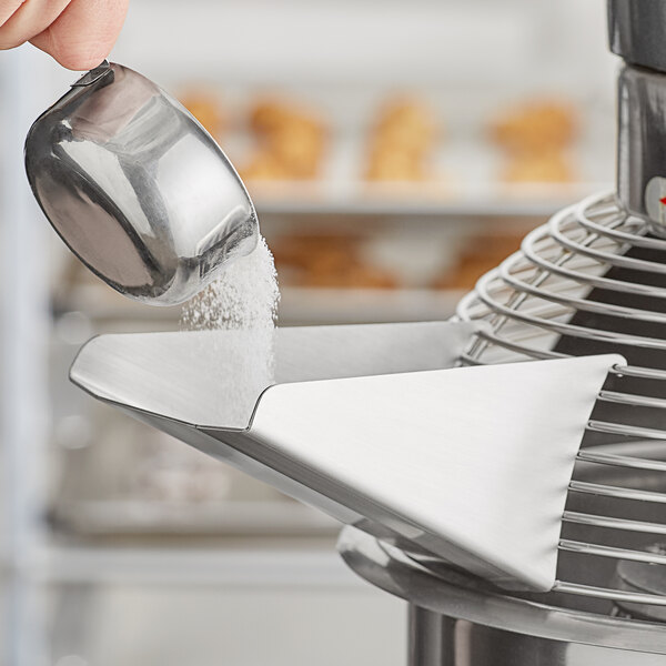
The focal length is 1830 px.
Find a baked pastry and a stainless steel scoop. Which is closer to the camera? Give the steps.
Baked pastry: at (535, 127), depth: about 207.6 cm
Stainless steel scoop: at (139, 187), depth: about 54.5 cm
Compare the depths: 54.5 < 207.6
Closer: stainless steel scoop
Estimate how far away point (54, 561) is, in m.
1.961
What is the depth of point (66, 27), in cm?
57.0
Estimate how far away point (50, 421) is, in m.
1.967
